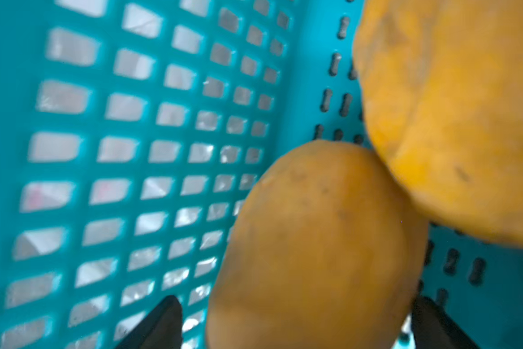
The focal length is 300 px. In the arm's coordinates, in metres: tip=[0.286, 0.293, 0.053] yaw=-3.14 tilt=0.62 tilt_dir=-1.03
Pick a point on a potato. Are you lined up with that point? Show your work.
Potato: at (315, 263)
Where the gripper would land, going straight down: (303, 309)
Offset right in the picture ≈ 0.009 m
Offset up in the picture ≈ 0.019 m
Picture right, in the arm's axes = (cos(yaw), sin(yaw)) = (cos(-3.14), sin(-3.14)) = (-1.000, -0.002)
Picture up, in the arm's axes = (-sin(yaw), cos(yaw)) = (0.002, -1.000)
Move = offset right × picture right + offset up × picture up = 0.009 × (-1.000, -0.002) + 0.019 × (0.002, -1.000) = (-0.009, -0.019) m
New position = tip + move = (0.286, 0.293) + (-0.009, -0.019) = (0.277, 0.274) m
Distance to move = √((-0.009)² + (-0.019)²) = 0.021 m
Lined up (within 0.02 m)? 0.021 ≥ 0.02, so no
